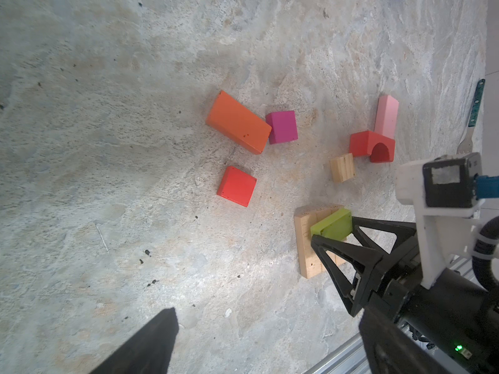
Quick check: is the gripper on the right side of the magenta cube @ <280, 120>?
A. Yes
B. No
Answer: B
As the frame is displayed, does the red cube @ <237, 186> sit down or up from the magenta cube @ <280, 120>?
A. up
B. down
Answer: B
The spot occupied by the red cube @ <237, 186> is where the orange brick @ <230, 118> needs to end up; what move in the camera's left/right, up/down and forward/back directions gets it there?
A. right by 0.5 cm, down by 5.9 cm and forward by 0.8 cm
B. right by 0.5 cm, up by 5.9 cm and forward by 0.8 cm
Answer: A
Determine whether the small tan block @ <341, 164> lies to the right or left of the gripper in image coordinates.
A. right
B. left
Answer: A
The orange brick @ <230, 118> is where the pink brick @ <384, 129> needs to go. Does it have to move closer to the camera or farther from the camera?
A. closer
B. farther
Answer: A
